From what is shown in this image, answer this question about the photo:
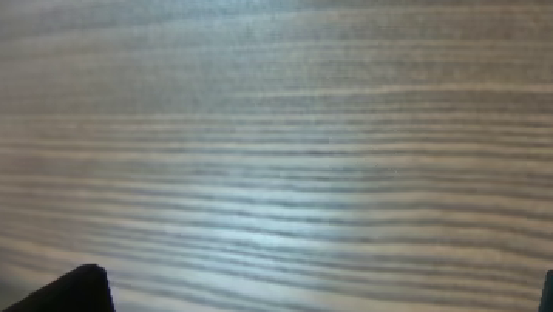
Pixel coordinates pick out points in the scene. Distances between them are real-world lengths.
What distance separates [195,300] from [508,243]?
18.4 cm

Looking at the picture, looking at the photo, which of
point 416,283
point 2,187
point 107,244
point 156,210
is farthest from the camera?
point 2,187

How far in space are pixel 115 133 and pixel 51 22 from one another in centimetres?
7.1

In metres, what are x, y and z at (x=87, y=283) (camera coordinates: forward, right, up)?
(0.092, -0.032, -0.022)

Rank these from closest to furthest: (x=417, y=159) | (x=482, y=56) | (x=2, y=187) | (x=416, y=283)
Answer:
(x=482, y=56)
(x=417, y=159)
(x=416, y=283)
(x=2, y=187)

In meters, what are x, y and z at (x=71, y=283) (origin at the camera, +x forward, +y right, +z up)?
(0.088, -0.033, -0.021)

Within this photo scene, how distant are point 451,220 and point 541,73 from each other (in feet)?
0.238

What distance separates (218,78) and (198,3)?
3.6cm

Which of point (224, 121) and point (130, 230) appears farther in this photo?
point (130, 230)

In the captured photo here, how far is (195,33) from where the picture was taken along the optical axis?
0.793 ft

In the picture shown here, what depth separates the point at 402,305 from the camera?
24.0cm

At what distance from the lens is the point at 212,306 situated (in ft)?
0.997

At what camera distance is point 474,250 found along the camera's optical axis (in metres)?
0.212

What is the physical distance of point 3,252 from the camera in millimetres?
392

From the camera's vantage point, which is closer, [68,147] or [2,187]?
[68,147]

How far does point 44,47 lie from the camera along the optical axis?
296mm

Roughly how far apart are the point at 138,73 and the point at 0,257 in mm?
217

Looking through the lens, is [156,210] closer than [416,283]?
No

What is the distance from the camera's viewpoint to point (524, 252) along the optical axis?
0.202 metres

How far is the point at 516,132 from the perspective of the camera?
186mm

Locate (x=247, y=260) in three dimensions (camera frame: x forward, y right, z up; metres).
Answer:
(0.278, -0.014, -0.055)

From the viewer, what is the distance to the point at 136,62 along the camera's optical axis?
10.47 inches

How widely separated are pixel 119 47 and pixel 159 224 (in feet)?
0.338
